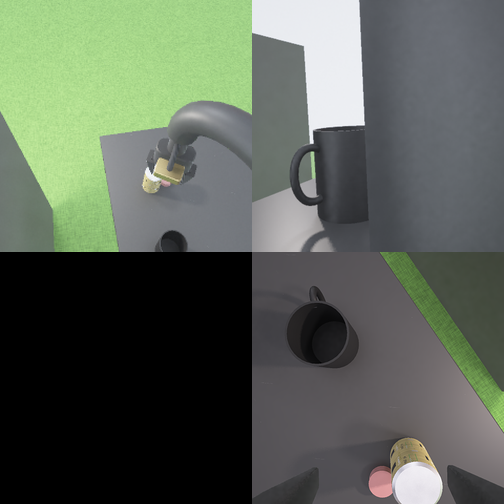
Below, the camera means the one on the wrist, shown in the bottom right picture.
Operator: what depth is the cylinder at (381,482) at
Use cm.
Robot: approximately 39.8 cm
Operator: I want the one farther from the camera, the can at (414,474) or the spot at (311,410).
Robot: the spot at (311,410)
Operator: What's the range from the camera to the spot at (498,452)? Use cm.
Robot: approximately 41.0 cm
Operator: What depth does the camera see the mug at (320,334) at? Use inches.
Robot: approximately 16.3 in
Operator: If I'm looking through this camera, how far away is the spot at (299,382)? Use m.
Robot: approximately 0.421 m
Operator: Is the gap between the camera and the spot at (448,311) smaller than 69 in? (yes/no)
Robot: yes
